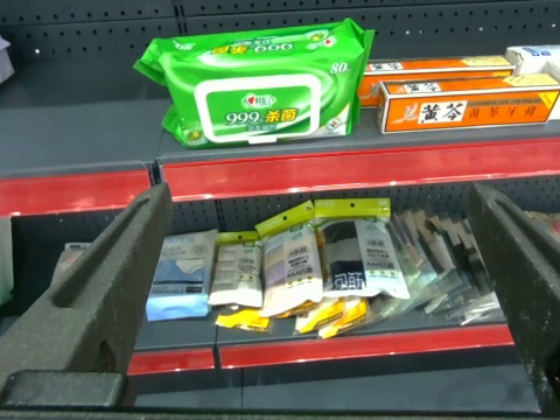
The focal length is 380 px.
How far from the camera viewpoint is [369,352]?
2.328 feet

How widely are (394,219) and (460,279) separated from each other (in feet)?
0.571

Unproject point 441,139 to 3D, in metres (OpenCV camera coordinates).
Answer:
(0.170, -0.074, 0.404)

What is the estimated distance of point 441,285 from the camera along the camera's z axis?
0.721 m

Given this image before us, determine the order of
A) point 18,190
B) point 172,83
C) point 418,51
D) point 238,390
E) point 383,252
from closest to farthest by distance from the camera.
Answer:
point 172,83
point 18,190
point 418,51
point 383,252
point 238,390

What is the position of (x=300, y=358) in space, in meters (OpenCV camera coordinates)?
(0.038, 0.275, 0.715)

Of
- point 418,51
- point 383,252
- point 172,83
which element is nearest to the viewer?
point 172,83

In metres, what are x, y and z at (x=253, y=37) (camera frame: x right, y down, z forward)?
(-0.024, -0.163, 0.367)

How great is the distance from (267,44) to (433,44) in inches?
14.17

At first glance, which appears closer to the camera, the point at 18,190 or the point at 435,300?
the point at 18,190

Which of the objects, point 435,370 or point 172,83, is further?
point 435,370

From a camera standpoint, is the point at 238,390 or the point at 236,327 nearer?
the point at 236,327

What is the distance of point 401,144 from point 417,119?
1.31 inches

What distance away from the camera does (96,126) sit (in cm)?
45.7

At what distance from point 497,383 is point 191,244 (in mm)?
860

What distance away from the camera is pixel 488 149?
0.409m

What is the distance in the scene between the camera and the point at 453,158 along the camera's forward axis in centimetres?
40.6

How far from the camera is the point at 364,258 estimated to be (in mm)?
695

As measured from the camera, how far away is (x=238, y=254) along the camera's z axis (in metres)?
0.777

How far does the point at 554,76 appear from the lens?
417 mm

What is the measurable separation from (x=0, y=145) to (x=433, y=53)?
587mm

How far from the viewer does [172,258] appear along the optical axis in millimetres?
767

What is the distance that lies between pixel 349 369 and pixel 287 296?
38.6cm
